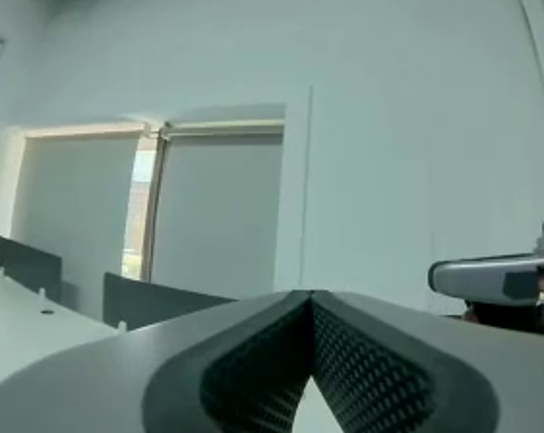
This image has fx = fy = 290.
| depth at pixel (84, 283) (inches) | 63.9 |
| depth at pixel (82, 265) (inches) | 64.4 |
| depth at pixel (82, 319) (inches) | 49.7 |
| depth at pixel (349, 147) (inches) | 43.1 |
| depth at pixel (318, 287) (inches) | 42.9 |
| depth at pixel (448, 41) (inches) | 39.3 |
